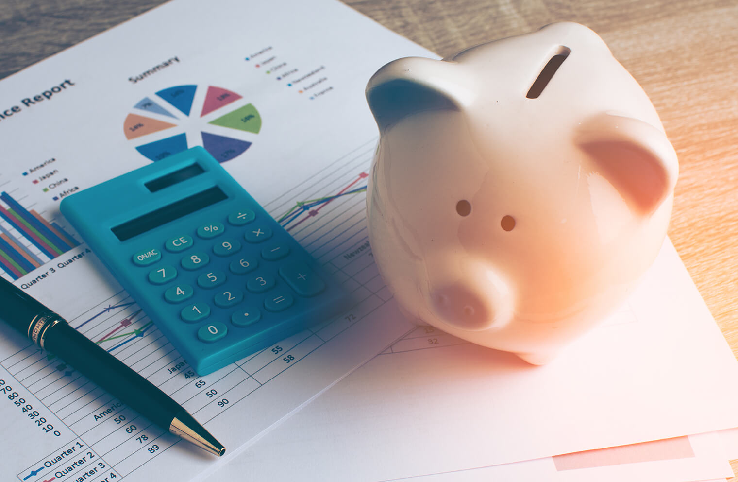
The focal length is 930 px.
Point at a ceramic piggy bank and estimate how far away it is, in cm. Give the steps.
Position in the image: (517, 188)
Edge pixels: (485, 345), (550, 25)
Apparent size = sqrt((550 - 485)^2 + (345 - 25)^2) = 327 px
Physical size: about 9.7 cm
Distance from the camera = focal length * physical size / apparent size = 930 * 9.7 / 327 = 27.6 cm
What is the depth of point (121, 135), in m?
0.412
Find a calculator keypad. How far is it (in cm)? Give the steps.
Position in the image: (228, 275)
Edge pixels: (134, 264), (317, 275)
Apparent size = sqrt((317 - 134)^2 + (275 - 264)^2) = 183 px
Physical size: about 6.8 cm
Distance from the camera = focal length * physical size / apparent size = 930 * 6.8 / 183 = 34.6 cm
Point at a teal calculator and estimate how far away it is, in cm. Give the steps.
Position in the image: (204, 257)
Edge pixels: (86, 189), (310, 324)
Apparent size = sqrt((310 - 86)^2 + (324 - 189)^2) = 262 px
Physical size: about 9.8 cm
Distance from the camera = focal length * physical size / apparent size = 930 * 9.8 / 262 = 34.8 cm
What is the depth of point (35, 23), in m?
0.485
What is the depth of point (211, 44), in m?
0.464
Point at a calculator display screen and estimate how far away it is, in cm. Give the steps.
Position in the image: (168, 213)
Edge pixels: (115, 234), (223, 192)
Apparent size = sqrt((223 - 115)^2 + (234 - 192)^2) = 116 px
Physical size: about 4.6 cm
Distance from the camera = focal length * physical size / apparent size = 930 * 4.6 / 116 = 36.9 cm
